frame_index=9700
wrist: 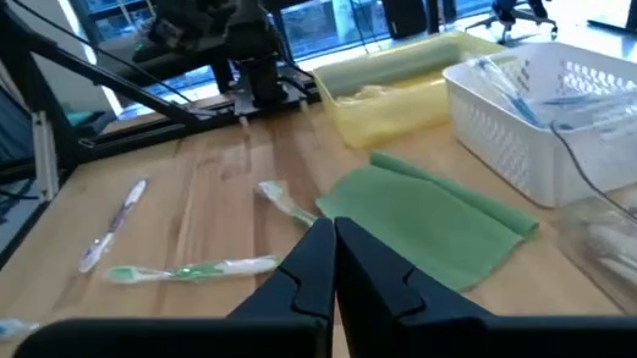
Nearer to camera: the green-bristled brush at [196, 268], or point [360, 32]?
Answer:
The green-bristled brush at [196, 268]
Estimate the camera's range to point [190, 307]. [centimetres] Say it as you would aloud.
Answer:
Thirty-five centimetres
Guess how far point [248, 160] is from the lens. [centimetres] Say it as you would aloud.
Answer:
Fifty-six centimetres
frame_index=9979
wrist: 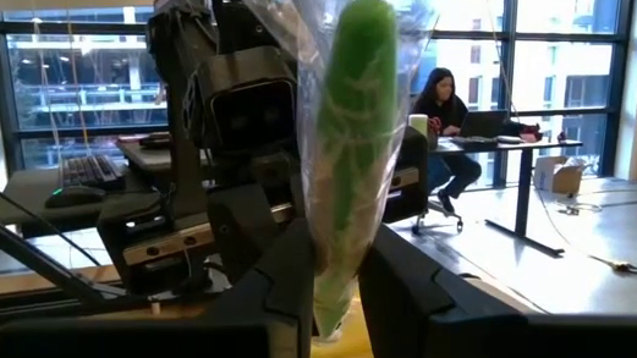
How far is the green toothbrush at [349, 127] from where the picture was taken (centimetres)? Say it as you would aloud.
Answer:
Seven centimetres
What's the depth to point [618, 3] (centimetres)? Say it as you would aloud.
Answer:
Four hundred thirty-two centimetres
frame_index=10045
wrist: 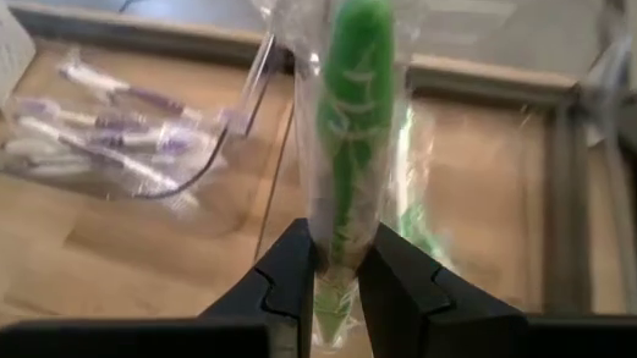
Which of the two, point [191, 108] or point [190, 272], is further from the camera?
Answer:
Point [191, 108]
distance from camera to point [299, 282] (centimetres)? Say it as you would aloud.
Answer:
Seven centimetres
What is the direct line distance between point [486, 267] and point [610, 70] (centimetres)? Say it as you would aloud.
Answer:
Seventeen centimetres
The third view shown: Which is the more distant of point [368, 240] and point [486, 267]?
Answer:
Point [486, 267]
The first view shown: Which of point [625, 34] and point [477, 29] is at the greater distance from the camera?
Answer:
Point [477, 29]
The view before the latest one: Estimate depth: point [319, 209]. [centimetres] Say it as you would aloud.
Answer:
Eight centimetres
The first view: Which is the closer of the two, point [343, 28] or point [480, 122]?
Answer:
Point [480, 122]
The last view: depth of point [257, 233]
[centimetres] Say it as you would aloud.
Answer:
Twenty-eight centimetres
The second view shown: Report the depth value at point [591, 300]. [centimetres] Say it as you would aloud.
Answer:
Two hundred twenty-one centimetres
